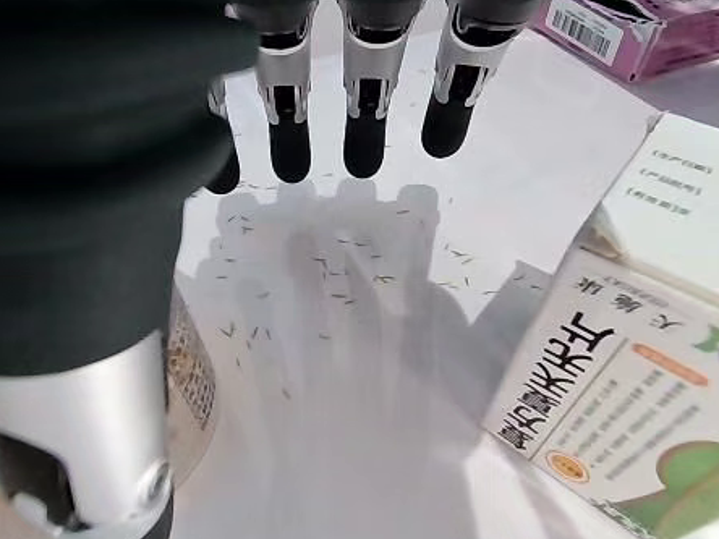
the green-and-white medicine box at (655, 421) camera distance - 75mm
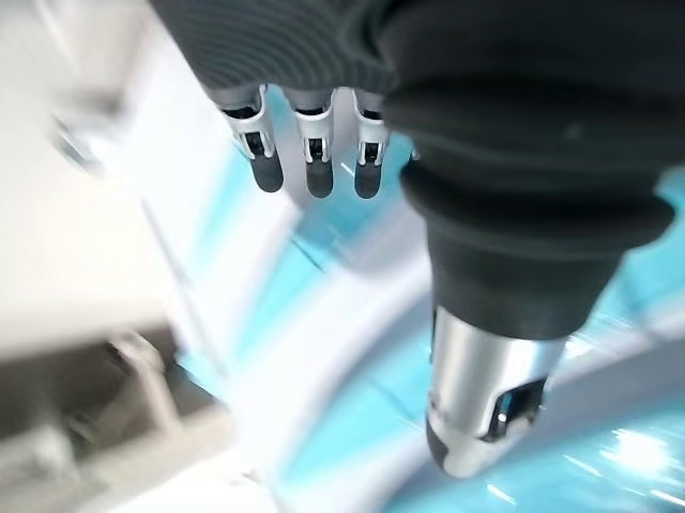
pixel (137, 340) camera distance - 1116mm
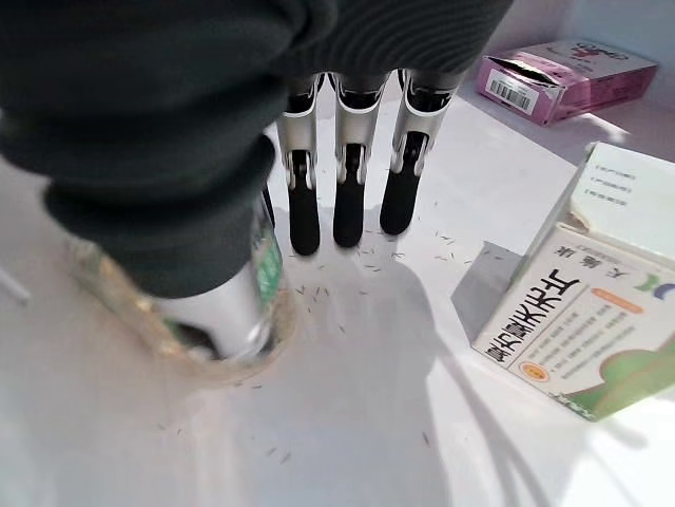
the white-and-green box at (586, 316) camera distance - 73mm
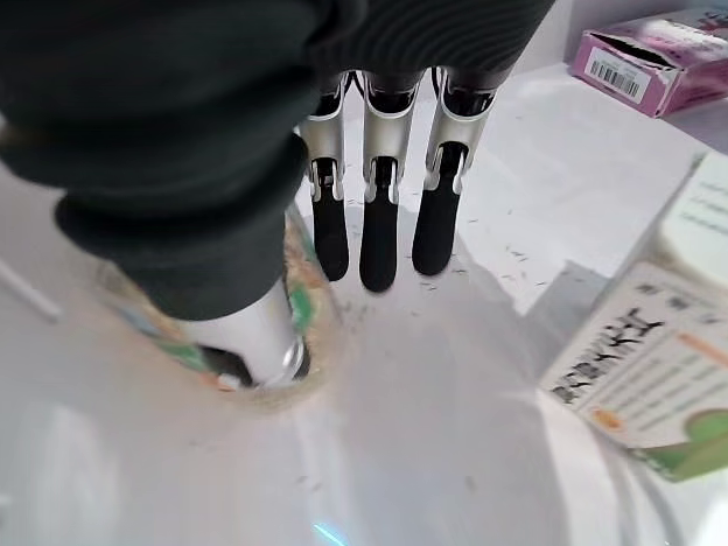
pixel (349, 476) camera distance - 98mm
